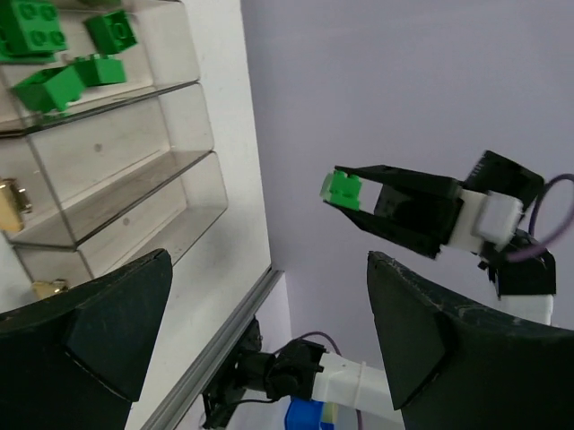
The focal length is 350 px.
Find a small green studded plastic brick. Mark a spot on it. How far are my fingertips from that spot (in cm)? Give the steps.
Where the fingertips would meet: at (267, 258), depth: about 14.9 cm
Small green studded plastic brick: at (110, 30), depth: about 32.1 cm
Forward = object depth - fingertip depth = 32.1 - 14.9 = 17.2 cm
Right of the fingertips: about -15.1 cm
Down from the fingertips: about -19.0 cm
Straight-line distance = sqrt(forward^2 + right^2 + down^2) = sqrt(17.2^2 + (-15.1)^2 + (-19.0)^2) = 29.7 cm
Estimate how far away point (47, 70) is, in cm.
27.2
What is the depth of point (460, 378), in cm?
7.1
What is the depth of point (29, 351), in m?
0.067
